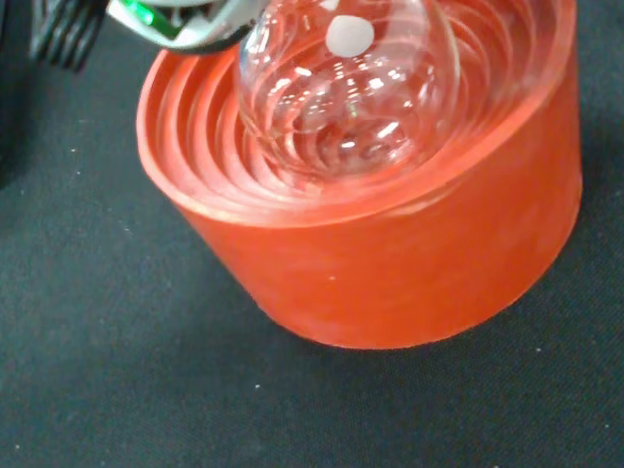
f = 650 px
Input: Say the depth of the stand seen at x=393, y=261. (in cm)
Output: 12.1 cm
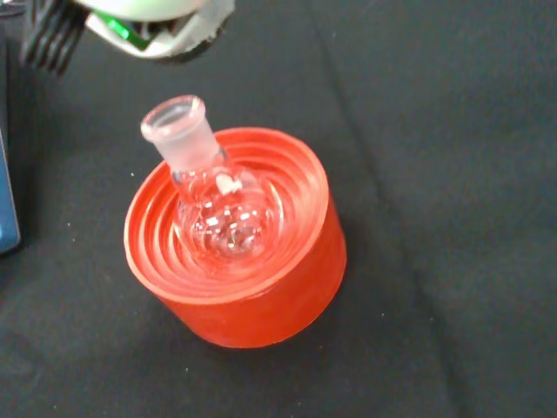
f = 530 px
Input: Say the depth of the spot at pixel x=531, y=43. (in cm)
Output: 31.7 cm
